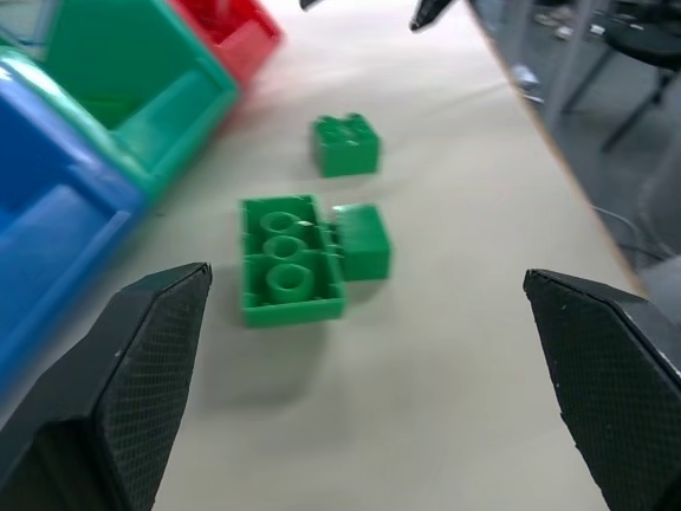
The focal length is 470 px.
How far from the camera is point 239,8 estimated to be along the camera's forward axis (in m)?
0.32

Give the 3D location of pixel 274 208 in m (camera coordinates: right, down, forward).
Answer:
(-0.026, -0.019, 0.185)

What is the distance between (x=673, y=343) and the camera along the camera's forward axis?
0.222ft

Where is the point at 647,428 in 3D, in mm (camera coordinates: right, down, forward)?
(43, 24, 65)

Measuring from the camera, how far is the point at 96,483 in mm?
60

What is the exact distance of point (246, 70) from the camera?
28.6 cm

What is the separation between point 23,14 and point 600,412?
0.30m

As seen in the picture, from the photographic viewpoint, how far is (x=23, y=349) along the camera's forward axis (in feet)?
0.39

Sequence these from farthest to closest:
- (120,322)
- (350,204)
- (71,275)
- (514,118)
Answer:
(514,118) → (350,204) → (71,275) → (120,322)

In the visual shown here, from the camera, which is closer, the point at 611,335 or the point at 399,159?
the point at 611,335

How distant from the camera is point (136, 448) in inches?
2.56

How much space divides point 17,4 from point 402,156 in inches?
8.52

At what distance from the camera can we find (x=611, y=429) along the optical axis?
0.238ft

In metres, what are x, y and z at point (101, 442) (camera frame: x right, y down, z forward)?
(-0.030, 0.023, 0.057)

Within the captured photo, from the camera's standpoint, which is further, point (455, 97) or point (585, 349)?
point (455, 97)

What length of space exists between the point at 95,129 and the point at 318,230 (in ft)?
0.29

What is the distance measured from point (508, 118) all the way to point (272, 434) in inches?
10.31

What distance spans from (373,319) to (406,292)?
2.0 cm

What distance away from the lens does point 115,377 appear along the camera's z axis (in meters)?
0.06

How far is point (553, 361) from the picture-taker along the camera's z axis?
92mm

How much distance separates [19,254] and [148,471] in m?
0.09

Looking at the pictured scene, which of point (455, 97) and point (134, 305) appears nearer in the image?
point (134, 305)

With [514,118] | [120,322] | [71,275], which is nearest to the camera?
[120,322]
